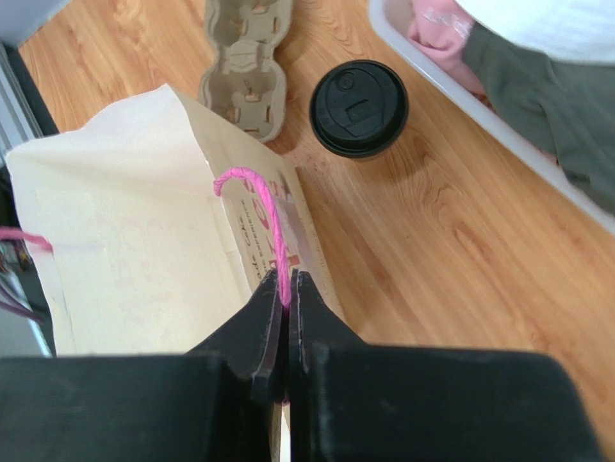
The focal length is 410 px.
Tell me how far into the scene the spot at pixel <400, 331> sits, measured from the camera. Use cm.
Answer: ~44.4 cm.
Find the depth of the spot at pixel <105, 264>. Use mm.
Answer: ~241 mm.
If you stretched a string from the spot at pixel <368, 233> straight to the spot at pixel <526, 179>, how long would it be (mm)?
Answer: ~166 mm.
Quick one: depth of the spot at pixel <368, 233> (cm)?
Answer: ~45.7 cm.
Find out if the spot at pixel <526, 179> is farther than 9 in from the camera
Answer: Yes.
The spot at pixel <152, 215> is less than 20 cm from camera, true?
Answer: No.
